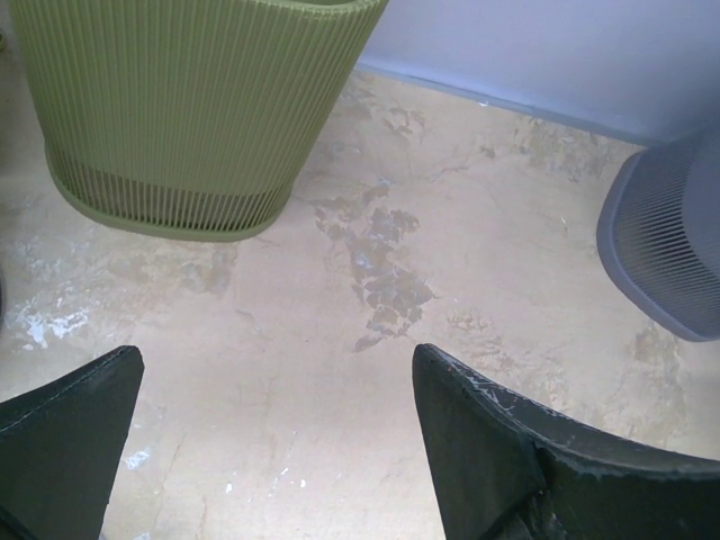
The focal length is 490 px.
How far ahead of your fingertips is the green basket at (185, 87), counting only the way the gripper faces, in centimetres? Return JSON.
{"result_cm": 17.4}
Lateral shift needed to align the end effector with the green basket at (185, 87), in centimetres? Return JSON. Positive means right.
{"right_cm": -5.8}
